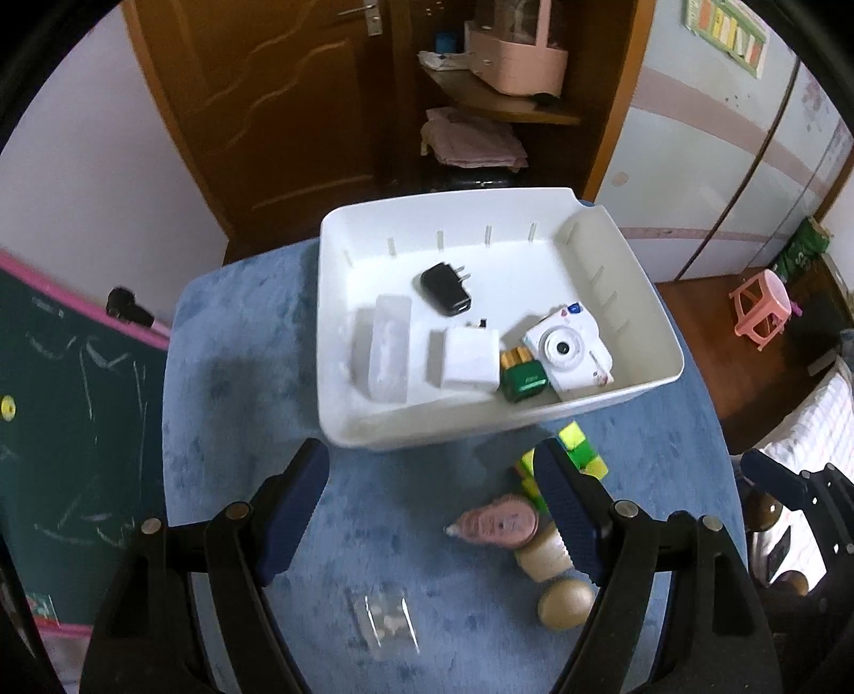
From the camera, how far is the white charger block? In inches, please. 11.5 in.
ok so the pink tape dispenser and the white bin, which one is further away from the camera in this shot The white bin.
Which lies at a shorter distance from the camera: the black plug adapter or the round wooden knob? The round wooden knob.
Planning a pinch grasp: is the white charger block narrower than the 5 in finger gap? Answer yes or no. Yes.
Order the green battery pack and the puzzle cube by distance to the camera: which is closest? The puzzle cube.
